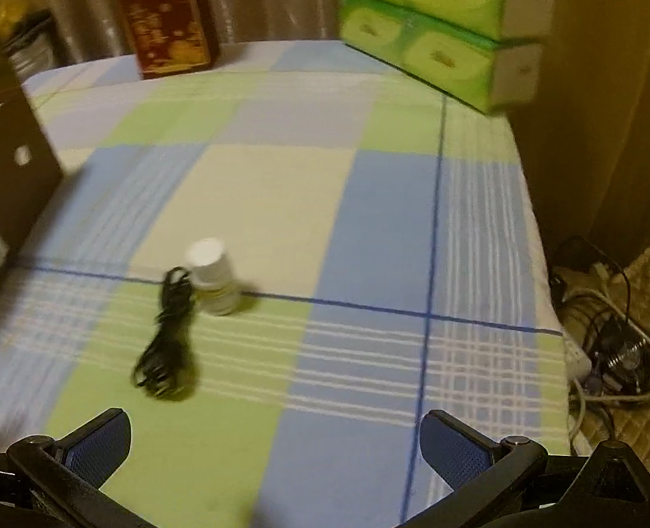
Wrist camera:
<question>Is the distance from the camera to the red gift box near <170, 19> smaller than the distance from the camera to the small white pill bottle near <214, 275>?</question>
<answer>no</answer>
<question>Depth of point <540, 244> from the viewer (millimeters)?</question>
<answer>308 millimeters</answer>
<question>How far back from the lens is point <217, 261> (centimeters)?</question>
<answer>25.5 centimeters</answer>
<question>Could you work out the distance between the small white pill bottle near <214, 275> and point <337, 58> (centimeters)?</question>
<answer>39.7 centimeters</answer>
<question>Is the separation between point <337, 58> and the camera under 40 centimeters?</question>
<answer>no</answer>
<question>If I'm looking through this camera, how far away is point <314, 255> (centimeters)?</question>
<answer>30.9 centimeters</answer>
